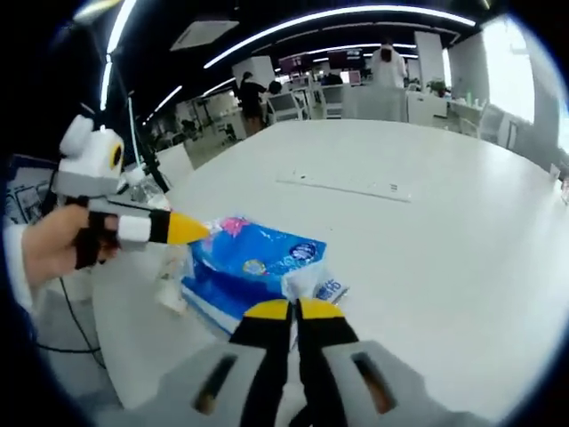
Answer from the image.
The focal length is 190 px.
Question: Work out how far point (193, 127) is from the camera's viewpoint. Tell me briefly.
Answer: Point (193, 127) sits 179.3 in from the camera.

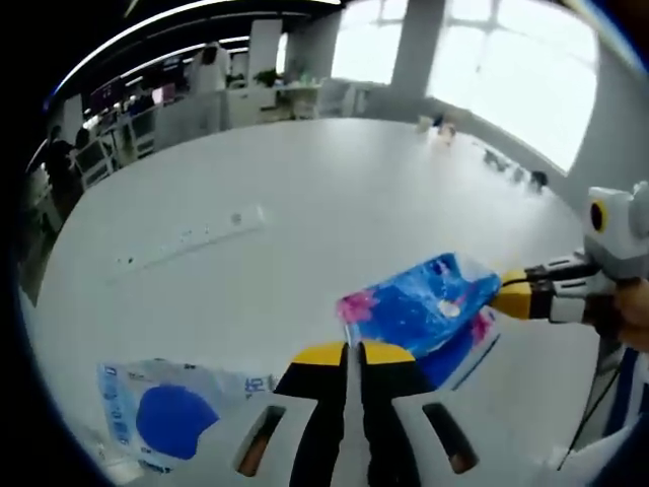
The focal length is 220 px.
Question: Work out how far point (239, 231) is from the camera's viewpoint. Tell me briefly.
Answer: Point (239, 231) sits 10.9 in from the camera.

